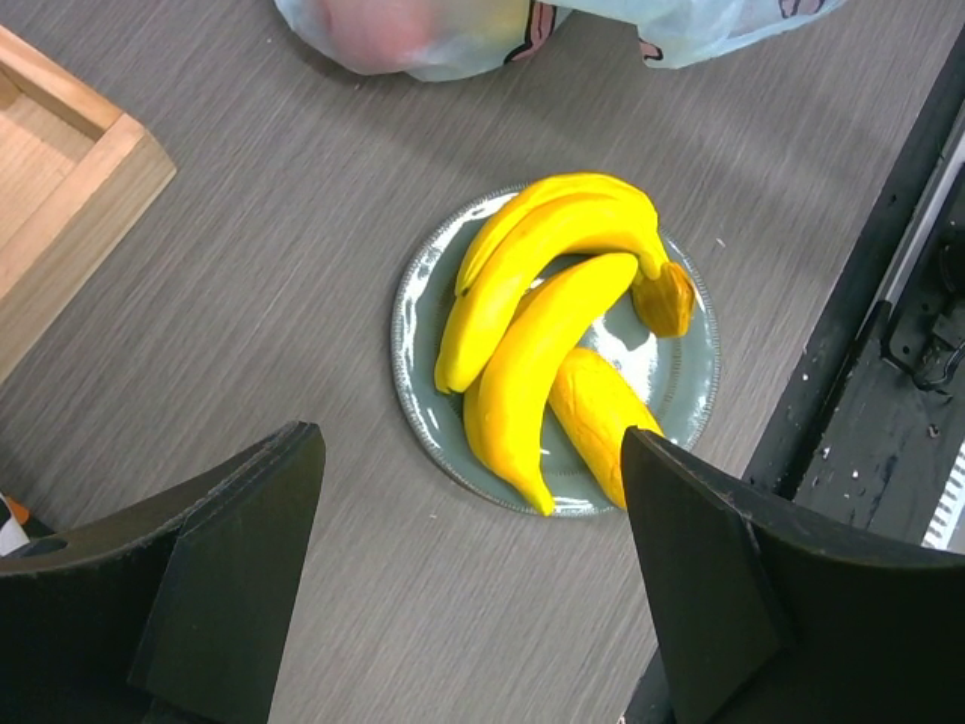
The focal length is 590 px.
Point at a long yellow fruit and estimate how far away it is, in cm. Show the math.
Location: (594, 403)
Edges: (575, 445), (642, 401)
Span in pixels = √((642 - 575)² + (445 - 401)²) = 80 px
Actual span ≈ 4.9 cm
Depth = focal length × actual span / span in pixels = 590 × 4.9 / 80 = 36.1 cm
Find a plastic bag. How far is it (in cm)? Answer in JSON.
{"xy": [427, 38], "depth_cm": 35.1}
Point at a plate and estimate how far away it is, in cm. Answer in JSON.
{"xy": [674, 373], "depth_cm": 40.1}
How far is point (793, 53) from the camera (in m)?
0.47
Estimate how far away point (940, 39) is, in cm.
50.2
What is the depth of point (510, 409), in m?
0.32
